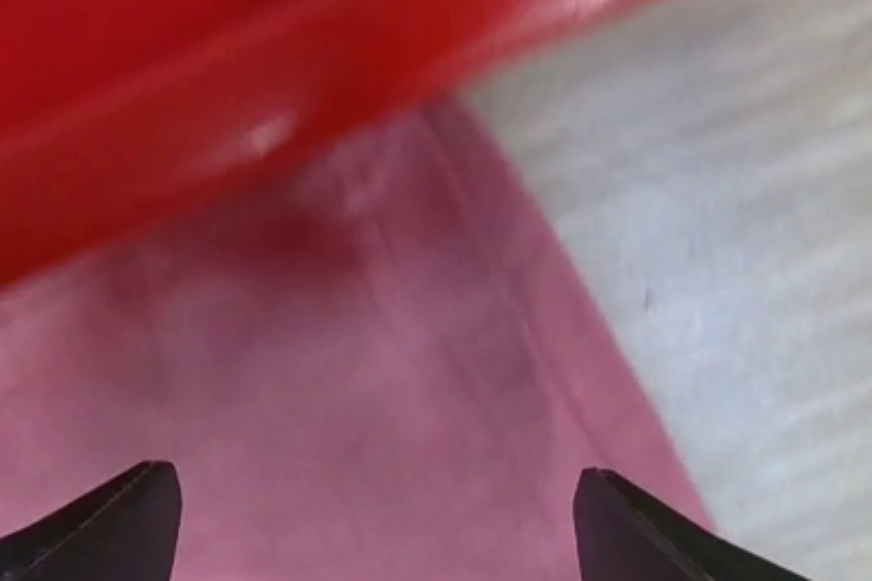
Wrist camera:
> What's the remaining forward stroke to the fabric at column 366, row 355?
1.2 in
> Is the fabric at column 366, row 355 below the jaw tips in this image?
no
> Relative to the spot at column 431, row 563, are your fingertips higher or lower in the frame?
higher
